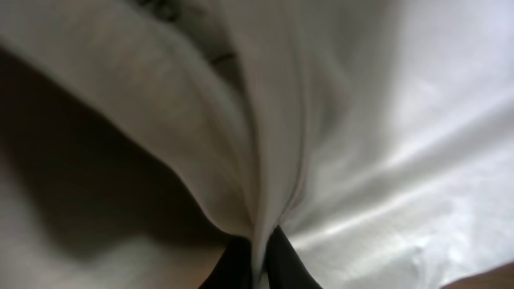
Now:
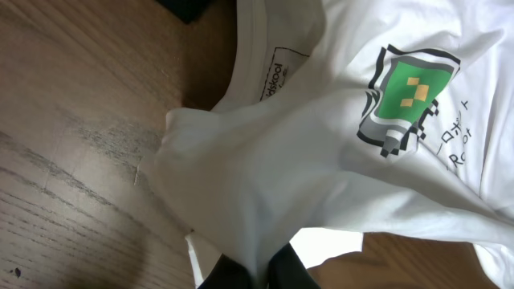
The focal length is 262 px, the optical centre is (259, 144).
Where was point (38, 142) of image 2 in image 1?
out of view
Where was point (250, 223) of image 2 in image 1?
moved
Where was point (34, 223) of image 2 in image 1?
out of view
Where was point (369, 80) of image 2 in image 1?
out of view
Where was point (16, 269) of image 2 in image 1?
out of view
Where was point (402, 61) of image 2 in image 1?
out of view
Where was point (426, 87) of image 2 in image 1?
out of view
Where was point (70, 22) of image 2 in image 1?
out of view
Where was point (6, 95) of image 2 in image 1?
out of view
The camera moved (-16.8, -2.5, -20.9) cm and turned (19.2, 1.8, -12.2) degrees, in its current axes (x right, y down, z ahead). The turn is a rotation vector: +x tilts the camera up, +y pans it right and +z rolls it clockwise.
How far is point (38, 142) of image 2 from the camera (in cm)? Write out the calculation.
Match in image 1: out of view, so can't triangulate
Depth by eye ≈ 16.7 cm
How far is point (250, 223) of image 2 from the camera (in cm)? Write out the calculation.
Match in image 1: it moved, so can't triangulate
Depth by eye ≈ 8.7 cm
